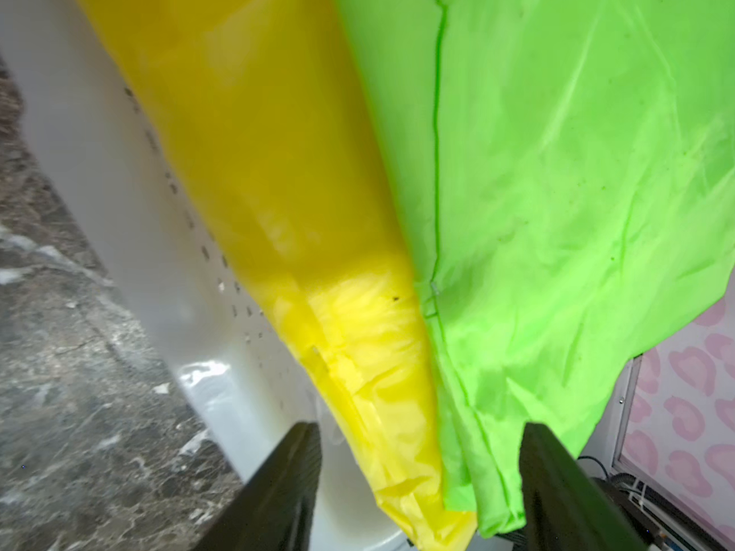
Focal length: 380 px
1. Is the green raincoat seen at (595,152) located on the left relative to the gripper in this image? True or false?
False.
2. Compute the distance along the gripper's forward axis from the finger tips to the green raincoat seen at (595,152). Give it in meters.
Roughly 0.049 meters.
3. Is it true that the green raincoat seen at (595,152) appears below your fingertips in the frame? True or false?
False.
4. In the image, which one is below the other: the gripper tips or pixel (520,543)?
Pixel (520,543).
